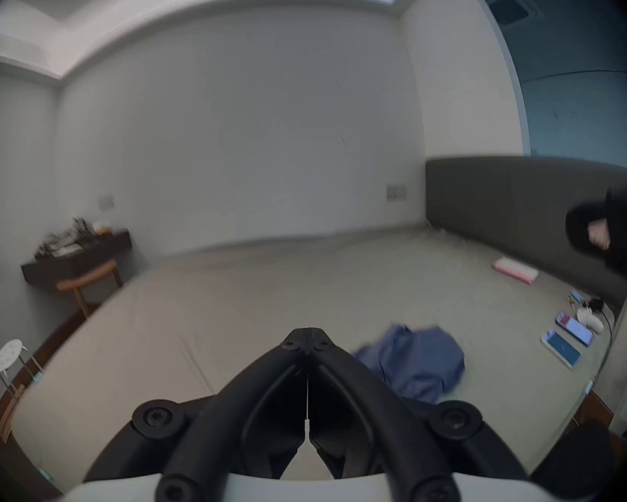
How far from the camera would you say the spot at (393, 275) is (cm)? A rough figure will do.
83 centimeters

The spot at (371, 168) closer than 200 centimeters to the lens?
Yes

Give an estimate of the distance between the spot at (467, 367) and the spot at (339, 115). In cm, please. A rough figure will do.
145 centimeters

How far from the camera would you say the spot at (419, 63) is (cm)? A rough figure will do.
107 centimeters

